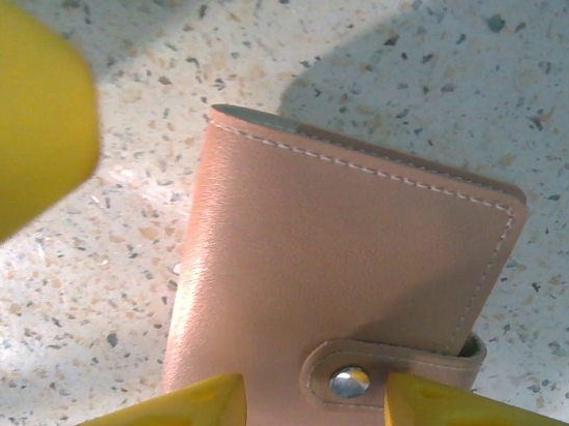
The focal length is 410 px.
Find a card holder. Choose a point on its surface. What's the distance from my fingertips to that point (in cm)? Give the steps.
Where the fingertips would meet: pixel (314, 394), depth: about 9.3 cm
Card holder: pixel (338, 252), depth: about 8.9 cm
Forward = object depth - fingertip depth = 8.9 - 9.3 = -0.4 cm
Right of the fingertips: about 0.5 cm
Down from the fingertips: about -3.3 cm
Distance = sqrt(forward^2 + right^2 + down^2) = sqrt((-0.4)^2 + 0.5^2 + (-3.3)^2) = 3.4 cm
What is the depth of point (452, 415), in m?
0.07
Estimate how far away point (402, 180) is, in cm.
8.4
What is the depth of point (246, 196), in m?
0.09
